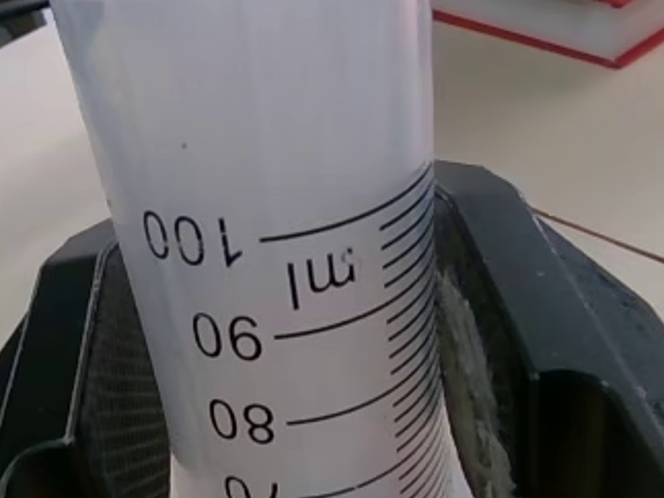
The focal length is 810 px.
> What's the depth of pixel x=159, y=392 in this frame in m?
It's about 0.083 meters away.
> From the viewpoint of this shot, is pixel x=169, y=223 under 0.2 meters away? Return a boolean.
true
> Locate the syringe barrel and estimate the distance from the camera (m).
x=274, y=305, 0.073 meters
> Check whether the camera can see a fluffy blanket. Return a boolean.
false
